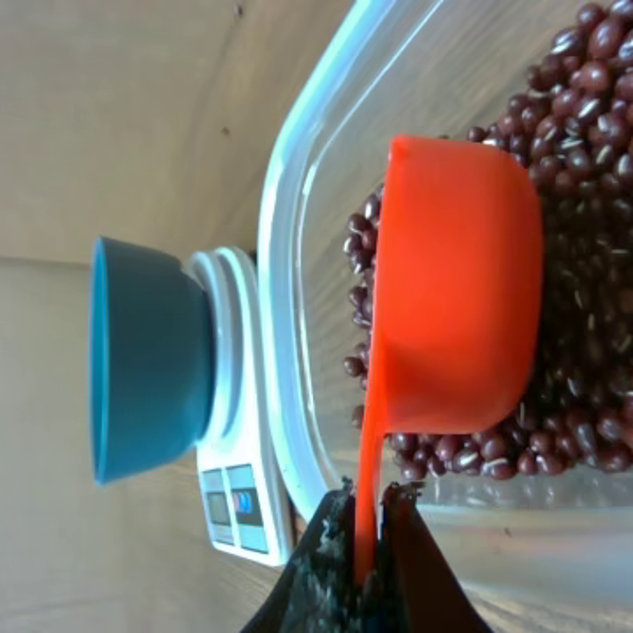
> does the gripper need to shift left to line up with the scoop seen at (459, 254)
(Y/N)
N.
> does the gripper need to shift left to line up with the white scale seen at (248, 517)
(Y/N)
Y.
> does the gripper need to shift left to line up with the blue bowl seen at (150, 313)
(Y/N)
Y.
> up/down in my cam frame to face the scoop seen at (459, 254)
Up.
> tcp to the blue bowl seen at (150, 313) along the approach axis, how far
0.230 meters.
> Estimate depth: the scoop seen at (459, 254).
0.097 meters.
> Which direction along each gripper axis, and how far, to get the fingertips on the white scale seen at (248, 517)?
Left 0.087 meters; down 0.199 meters; forward 0.205 meters.
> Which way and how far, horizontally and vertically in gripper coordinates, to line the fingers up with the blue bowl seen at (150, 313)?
Left 0.137 meters; down 0.067 meters.
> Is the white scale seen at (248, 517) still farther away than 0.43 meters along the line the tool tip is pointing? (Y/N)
N.
